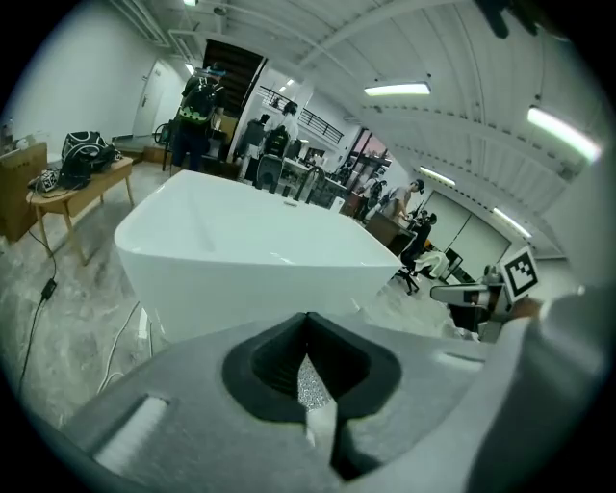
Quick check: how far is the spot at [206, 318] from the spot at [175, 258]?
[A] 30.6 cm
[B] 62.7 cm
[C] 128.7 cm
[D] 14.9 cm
A
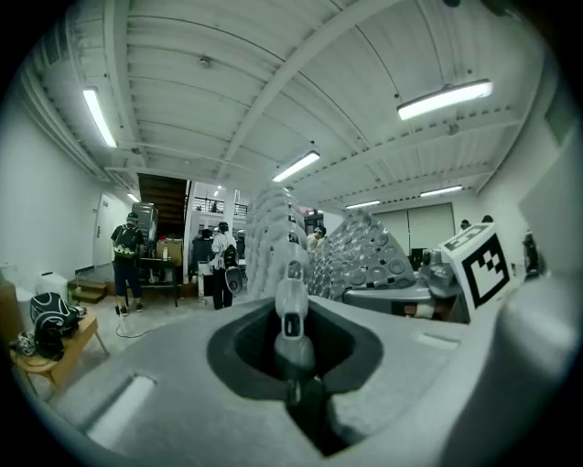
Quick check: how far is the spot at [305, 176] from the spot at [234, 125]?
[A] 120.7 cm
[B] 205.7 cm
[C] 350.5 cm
B
